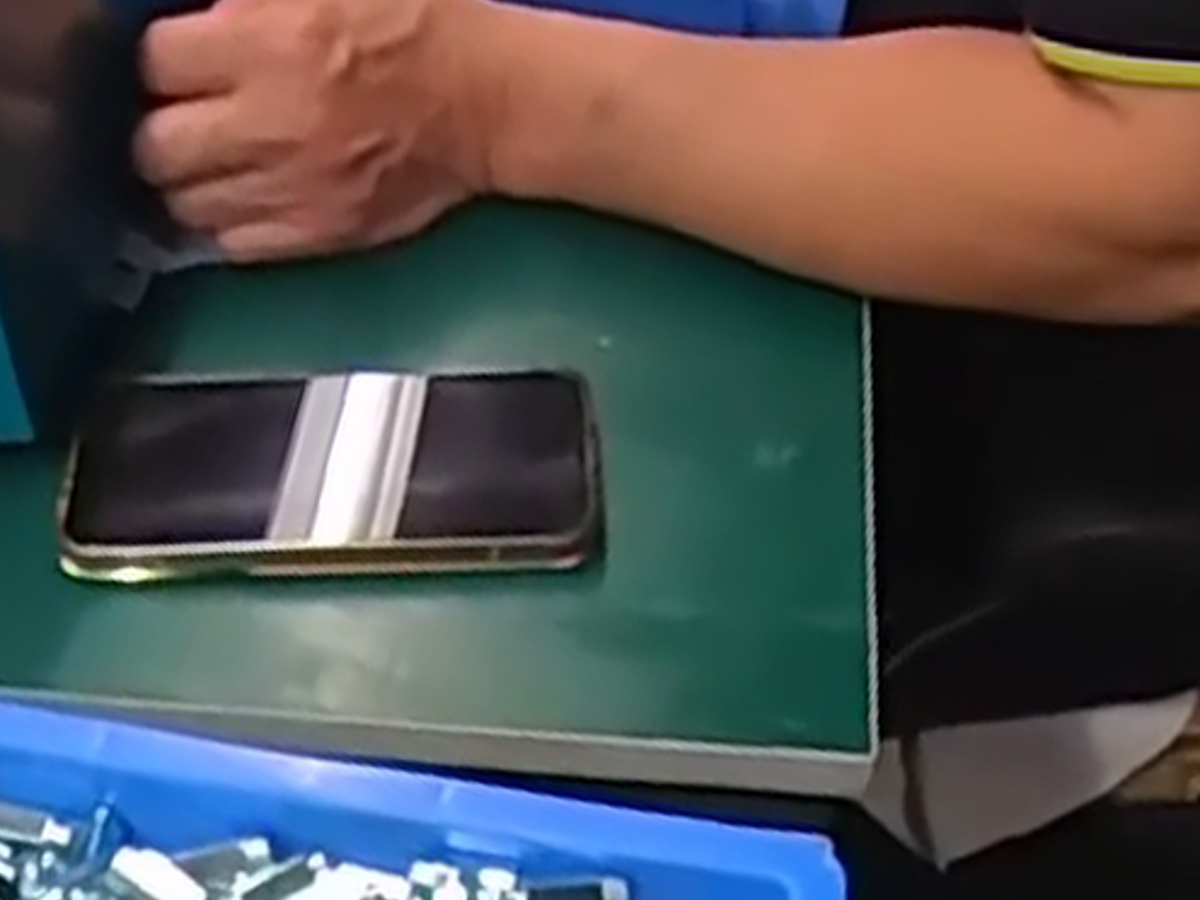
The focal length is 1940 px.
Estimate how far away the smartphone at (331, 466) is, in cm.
56.7
